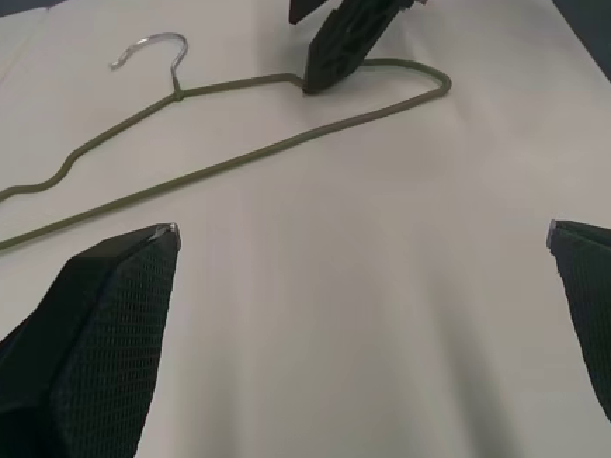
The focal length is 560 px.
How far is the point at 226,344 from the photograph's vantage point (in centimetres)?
19.6

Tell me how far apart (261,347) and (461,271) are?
2.85 inches

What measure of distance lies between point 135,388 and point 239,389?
4.15 inches

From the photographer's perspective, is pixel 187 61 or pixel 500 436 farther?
pixel 187 61

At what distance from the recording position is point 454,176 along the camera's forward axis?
22.0 centimetres

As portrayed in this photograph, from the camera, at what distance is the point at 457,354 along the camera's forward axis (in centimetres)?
17.1

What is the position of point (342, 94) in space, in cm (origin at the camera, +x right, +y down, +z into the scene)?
(1.8, -6.8, 27.6)

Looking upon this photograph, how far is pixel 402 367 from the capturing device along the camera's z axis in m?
0.173

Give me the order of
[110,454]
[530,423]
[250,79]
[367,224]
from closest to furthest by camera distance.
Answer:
1. [110,454]
2. [530,423]
3. [367,224]
4. [250,79]

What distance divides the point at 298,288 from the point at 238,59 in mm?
179

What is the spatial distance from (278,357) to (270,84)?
6.54 inches

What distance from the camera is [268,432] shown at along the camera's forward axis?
17.1 cm

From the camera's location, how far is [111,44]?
0.394m

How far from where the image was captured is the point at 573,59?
0.249 meters

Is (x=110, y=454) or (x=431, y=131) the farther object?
(x=431, y=131)

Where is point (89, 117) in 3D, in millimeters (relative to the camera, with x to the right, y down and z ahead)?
(-130, -67, 331)

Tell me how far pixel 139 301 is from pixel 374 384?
10.6 cm

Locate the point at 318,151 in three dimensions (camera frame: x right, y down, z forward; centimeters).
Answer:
(0.6, -3.6, 25.3)

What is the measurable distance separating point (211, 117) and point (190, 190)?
0.055 metres

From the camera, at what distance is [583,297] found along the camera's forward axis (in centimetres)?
9.1

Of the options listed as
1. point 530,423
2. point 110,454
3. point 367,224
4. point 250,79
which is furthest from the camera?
point 250,79

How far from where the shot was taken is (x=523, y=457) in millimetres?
147

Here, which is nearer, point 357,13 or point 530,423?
point 530,423
